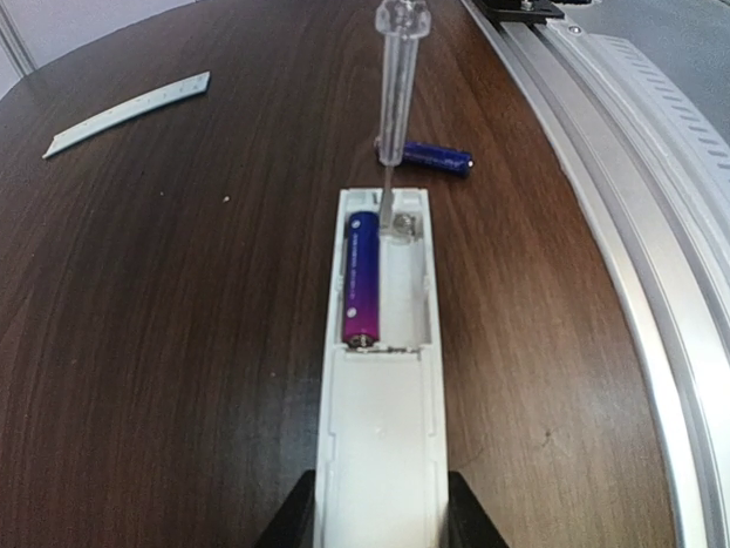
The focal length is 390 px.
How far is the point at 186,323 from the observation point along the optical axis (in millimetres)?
136

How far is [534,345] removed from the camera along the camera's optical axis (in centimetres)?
11.6

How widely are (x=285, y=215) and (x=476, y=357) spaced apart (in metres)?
0.094

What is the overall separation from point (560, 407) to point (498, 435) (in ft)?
0.071

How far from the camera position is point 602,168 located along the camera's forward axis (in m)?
0.157

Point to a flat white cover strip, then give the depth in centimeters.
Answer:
(127, 113), 24.1 centimeters

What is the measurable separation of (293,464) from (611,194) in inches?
6.45

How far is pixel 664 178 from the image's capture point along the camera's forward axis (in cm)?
15.0

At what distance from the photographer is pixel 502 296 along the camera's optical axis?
5.03 inches

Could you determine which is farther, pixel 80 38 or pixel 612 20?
pixel 80 38

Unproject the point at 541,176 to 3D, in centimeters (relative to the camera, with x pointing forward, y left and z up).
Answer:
(15.8, -7.7, 4.3)

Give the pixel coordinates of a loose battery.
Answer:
(435, 157)

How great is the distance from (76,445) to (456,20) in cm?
35.9

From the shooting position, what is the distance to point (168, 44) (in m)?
0.332

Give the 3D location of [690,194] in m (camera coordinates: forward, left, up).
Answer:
(0.142, -0.156, 0.040)

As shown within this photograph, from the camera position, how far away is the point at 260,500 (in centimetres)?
9.9

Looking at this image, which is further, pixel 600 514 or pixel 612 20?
pixel 612 20

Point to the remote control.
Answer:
[382, 403]

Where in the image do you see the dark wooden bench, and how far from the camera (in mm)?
[168,320], 137 mm

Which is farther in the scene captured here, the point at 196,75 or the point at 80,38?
the point at 80,38

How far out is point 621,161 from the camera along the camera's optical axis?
160mm

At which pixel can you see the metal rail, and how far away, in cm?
(648, 297), 11.9 cm
